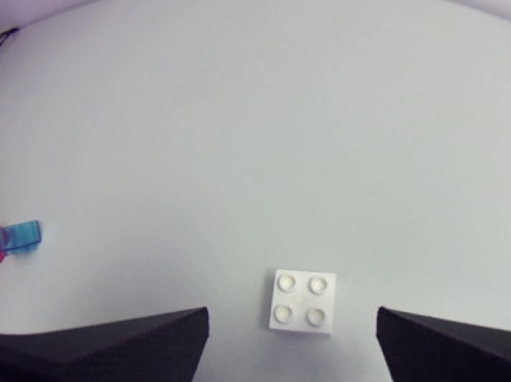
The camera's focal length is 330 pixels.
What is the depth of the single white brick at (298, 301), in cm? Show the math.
Actual span ≈ 3.2 cm
Opposite edges: (272, 299), (334, 304)
Span in pixels = √((334 − 272)² + (304 − 299)²) = 62 px
Depth = focal length × actual span / span in pixels = 330 × 3.2 / 62 = 17.0 cm
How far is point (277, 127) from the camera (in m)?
0.233
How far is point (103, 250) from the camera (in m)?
0.203
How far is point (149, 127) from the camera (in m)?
0.246
